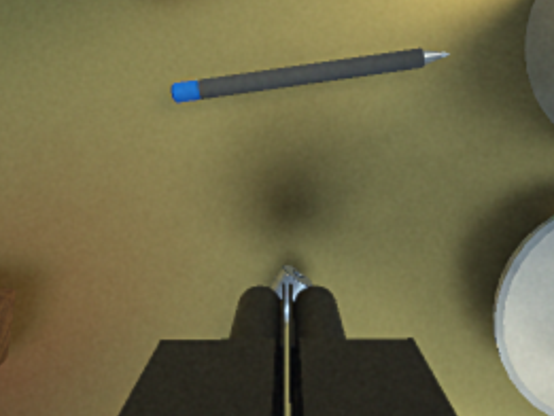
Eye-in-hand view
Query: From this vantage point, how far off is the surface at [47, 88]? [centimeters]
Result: Around 18.9 cm
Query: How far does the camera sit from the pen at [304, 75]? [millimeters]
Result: Around 179 mm
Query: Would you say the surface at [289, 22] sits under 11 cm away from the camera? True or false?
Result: False
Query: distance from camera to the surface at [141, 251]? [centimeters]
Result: Around 20.2 cm
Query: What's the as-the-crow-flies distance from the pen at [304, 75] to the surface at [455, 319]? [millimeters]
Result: Around 116 mm
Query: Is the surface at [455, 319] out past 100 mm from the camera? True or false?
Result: True
